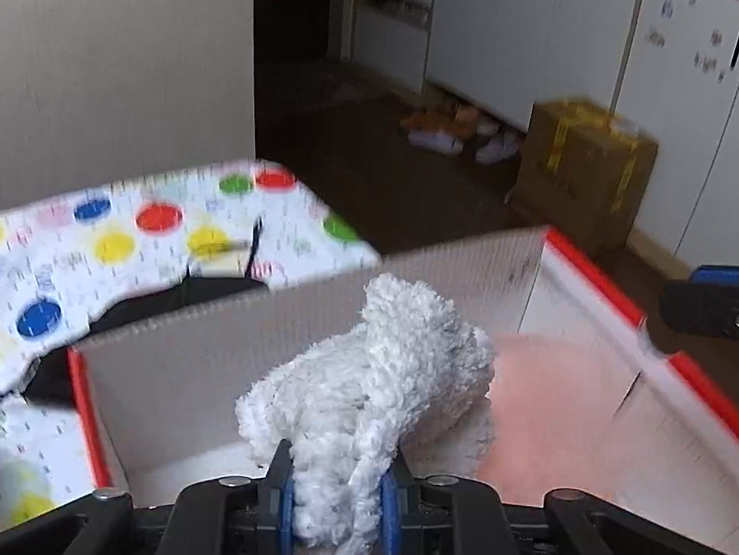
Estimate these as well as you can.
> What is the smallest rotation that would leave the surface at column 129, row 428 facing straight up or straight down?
89°
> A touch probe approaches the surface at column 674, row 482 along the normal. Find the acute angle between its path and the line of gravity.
89°
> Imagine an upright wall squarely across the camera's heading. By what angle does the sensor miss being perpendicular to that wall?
51°
